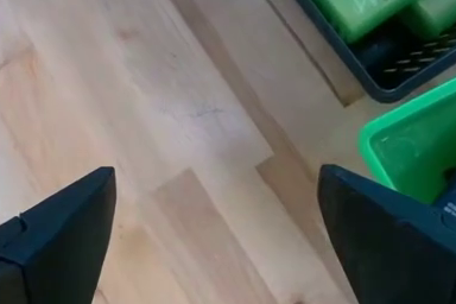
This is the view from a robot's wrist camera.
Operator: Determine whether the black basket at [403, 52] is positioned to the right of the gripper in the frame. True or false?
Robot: true
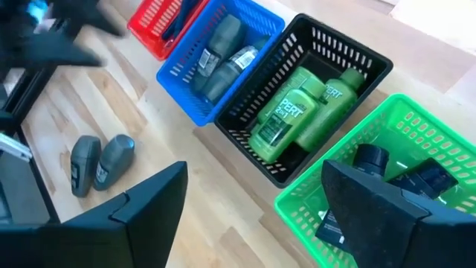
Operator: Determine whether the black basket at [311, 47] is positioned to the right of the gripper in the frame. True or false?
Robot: true
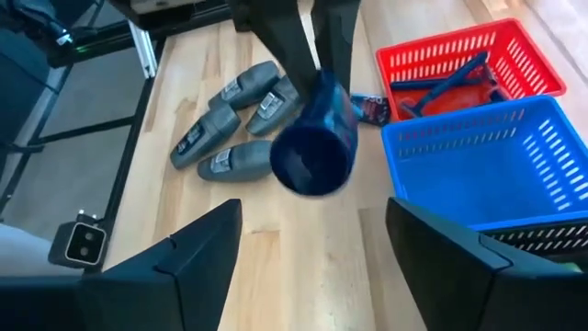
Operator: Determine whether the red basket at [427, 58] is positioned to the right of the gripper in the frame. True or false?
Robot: true
